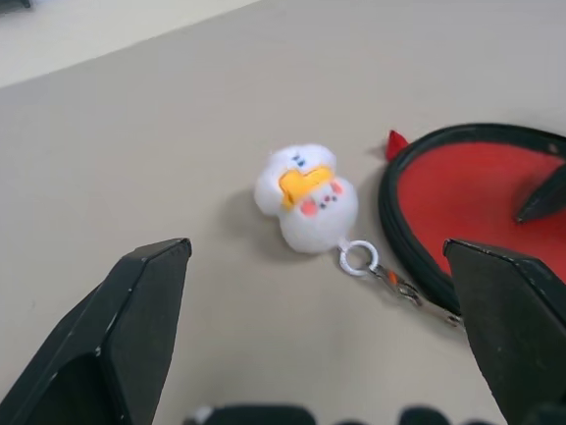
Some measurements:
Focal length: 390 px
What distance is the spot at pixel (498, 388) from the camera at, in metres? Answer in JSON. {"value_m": 0.077}
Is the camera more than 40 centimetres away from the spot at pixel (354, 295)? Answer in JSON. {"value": false}
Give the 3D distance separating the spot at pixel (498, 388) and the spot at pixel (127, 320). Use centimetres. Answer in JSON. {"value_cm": 7.3}
